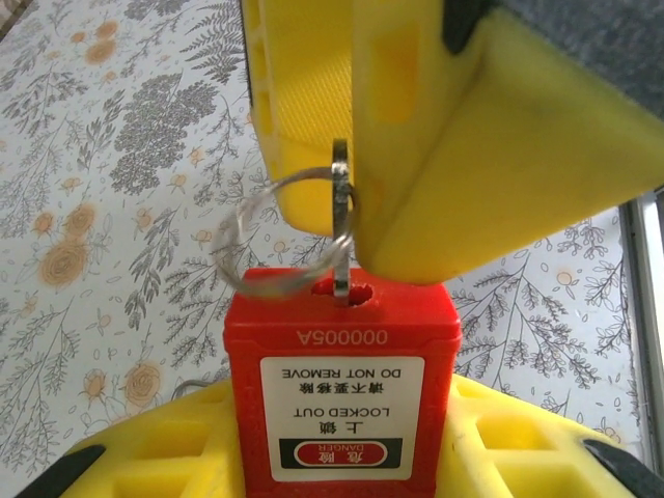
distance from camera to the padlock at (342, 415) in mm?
70 millimeters
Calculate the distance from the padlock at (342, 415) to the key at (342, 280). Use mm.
24 millimeters
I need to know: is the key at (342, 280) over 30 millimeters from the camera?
yes
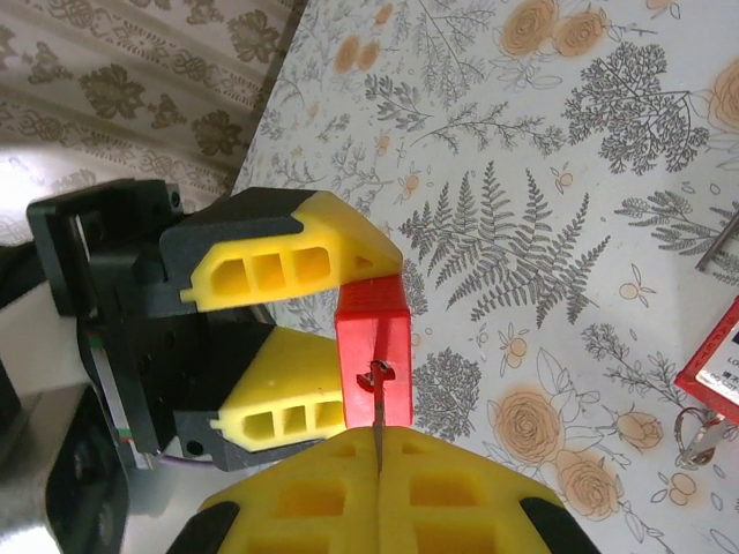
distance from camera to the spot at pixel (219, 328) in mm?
187 millimeters
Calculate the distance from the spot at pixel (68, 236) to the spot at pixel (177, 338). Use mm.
49 millimeters
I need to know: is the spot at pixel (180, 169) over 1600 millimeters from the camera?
no
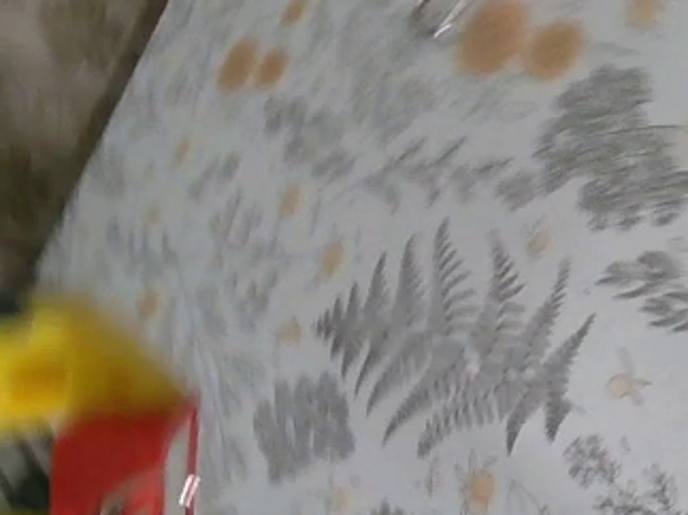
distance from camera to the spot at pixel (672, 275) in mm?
281 millimeters
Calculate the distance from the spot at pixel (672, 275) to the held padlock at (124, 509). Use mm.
200 millimeters
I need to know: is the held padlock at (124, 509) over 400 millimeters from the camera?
no
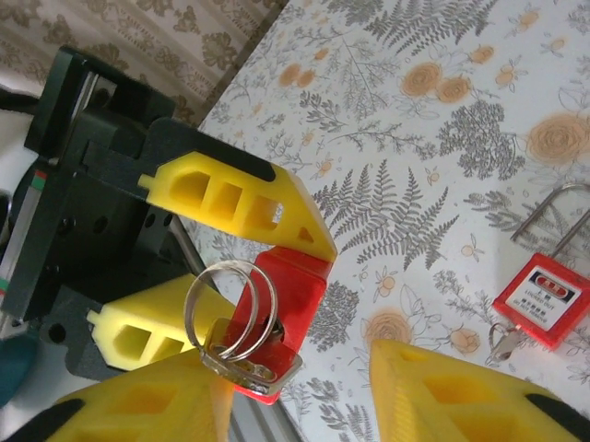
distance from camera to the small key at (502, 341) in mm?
228 millimeters
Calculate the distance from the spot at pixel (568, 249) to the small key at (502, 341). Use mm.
74 millimeters
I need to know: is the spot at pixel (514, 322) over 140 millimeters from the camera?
yes
